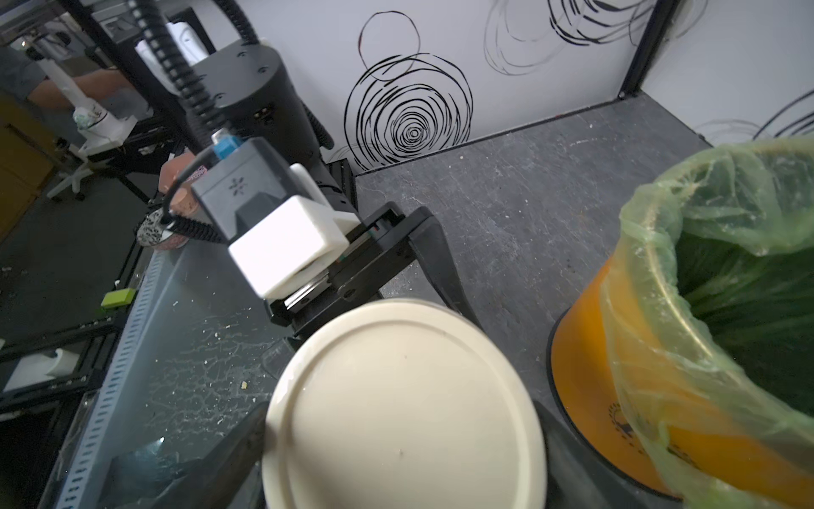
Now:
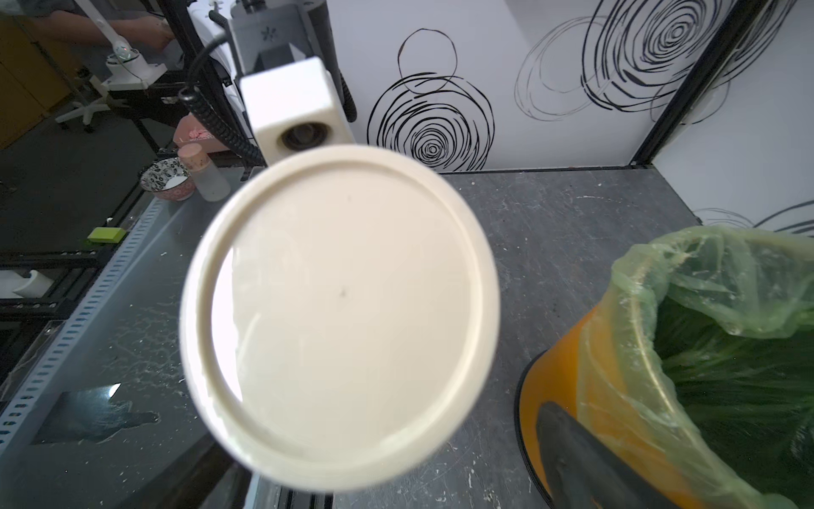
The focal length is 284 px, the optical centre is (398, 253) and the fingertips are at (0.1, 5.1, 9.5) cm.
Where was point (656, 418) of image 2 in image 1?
[694, 365]
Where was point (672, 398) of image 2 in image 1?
[707, 341]
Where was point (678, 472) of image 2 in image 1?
[728, 416]
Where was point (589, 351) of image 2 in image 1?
[612, 309]
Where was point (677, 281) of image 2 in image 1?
[691, 214]
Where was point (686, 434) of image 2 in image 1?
[730, 376]
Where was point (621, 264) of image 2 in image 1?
[628, 211]
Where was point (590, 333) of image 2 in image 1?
[610, 290]
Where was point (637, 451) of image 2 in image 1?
[681, 401]
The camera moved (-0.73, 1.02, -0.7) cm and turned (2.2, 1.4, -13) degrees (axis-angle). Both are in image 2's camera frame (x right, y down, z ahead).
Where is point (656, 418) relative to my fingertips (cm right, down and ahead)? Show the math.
In image 1: (694, 365)
Lens distortion: small, but non-square pixels can throw off triangulation
Depth by eye: about 16.7 cm
Right of the camera: about 15.2 cm
Down from the camera: about 9.1 cm
From the fingertips = (right, down, depth) - fingertips = (15.2, 9.1, 16.7) - (0.1, 5.1, 9.5) = (15.1, 4.0, 7.2) cm
If I closed now, would that point be between the fingertips? no
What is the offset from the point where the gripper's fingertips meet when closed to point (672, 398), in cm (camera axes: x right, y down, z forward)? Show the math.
In image 1: (707, 341)
Lens distortion: small, but non-square pixels can throw off triangulation
Depth by eye: about 16.7 cm
Right of the camera: about 16.1 cm
Down from the camera: about 8.0 cm
From the fingertips = (right, down, depth) - fingertips = (16.1, 8.0, 16.7) - (0.1, 5.1, 9.5) = (16.0, 2.9, 7.2) cm
If I closed now, would that point be between the fingertips? no
